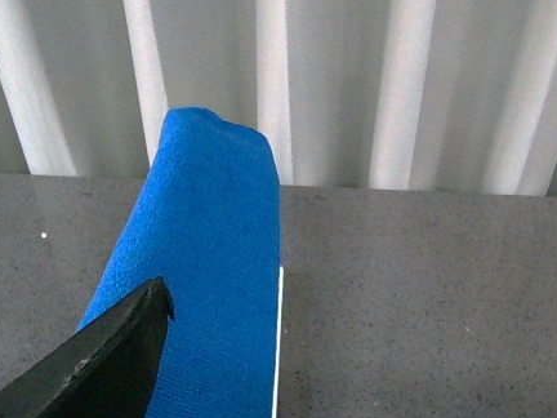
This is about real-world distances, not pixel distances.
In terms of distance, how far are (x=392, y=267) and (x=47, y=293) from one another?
0.335 m

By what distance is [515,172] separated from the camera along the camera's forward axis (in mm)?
623

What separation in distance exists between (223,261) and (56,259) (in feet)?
1.053

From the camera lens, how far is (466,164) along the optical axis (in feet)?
2.176

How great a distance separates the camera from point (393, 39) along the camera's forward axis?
21.74 inches

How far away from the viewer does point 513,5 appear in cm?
53.9

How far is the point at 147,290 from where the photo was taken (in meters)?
0.096

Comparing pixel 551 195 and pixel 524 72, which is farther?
pixel 551 195

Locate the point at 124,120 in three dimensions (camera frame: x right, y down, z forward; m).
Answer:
(-0.195, -0.113, 0.671)

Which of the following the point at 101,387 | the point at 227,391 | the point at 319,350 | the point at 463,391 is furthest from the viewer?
the point at 319,350

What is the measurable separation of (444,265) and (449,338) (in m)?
0.106

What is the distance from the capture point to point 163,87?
58.7 cm

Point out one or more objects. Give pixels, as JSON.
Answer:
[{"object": "towel", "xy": [200, 288]}]

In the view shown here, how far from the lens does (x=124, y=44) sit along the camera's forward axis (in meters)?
0.598

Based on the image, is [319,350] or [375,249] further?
[375,249]

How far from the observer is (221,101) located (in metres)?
0.646

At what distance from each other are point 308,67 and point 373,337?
0.305 metres

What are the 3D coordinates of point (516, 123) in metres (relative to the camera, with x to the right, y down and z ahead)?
(0.287, -0.103, 0.595)
